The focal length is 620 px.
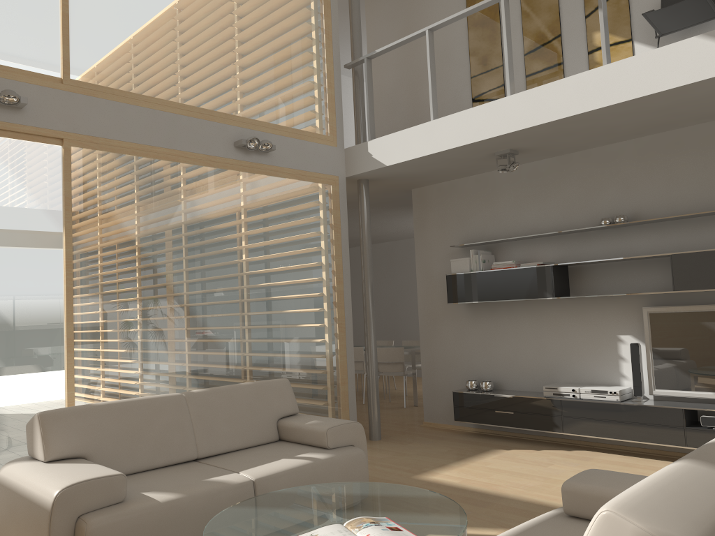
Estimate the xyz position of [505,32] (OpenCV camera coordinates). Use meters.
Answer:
(1.22, -1.94, 5.09)

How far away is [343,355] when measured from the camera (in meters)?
6.14

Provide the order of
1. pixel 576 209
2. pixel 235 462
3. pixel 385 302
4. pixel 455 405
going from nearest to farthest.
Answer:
pixel 235 462 < pixel 576 209 < pixel 455 405 < pixel 385 302

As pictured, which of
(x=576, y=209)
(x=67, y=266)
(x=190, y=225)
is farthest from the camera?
(x=576, y=209)

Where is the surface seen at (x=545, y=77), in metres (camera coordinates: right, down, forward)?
(1.82, -1.84, 5.98)

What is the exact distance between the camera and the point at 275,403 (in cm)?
445

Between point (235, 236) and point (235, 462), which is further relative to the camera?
point (235, 236)

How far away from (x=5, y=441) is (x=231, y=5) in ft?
13.0

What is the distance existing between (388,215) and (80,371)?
5.47m

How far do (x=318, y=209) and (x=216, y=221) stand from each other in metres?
1.16

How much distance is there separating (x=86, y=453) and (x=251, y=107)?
3325mm

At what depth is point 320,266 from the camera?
19.8 feet

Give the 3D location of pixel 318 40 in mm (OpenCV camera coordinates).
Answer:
(-392, -2307, 6265)

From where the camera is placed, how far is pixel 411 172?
247 inches

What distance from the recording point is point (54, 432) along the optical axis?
3422mm

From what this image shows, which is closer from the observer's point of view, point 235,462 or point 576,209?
point 235,462

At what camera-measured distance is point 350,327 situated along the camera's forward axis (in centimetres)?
624

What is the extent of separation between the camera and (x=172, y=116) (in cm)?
504

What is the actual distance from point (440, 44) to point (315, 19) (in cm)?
150

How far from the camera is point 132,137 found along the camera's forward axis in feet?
15.7

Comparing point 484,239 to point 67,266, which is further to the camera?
point 484,239

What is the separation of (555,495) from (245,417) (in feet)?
7.17

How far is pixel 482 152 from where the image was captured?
5.60 meters
